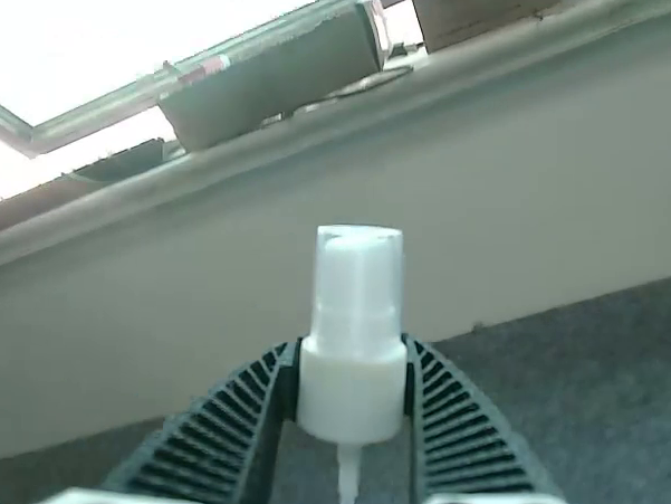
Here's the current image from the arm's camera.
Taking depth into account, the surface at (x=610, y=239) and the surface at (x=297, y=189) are 27.8 cm apart.
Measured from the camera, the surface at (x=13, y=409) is 60.9 cm away.
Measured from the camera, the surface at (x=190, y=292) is 50.9 cm away.
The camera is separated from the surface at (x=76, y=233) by 48.5 cm.
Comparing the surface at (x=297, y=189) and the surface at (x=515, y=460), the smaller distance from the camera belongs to the surface at (x=515, y=460).
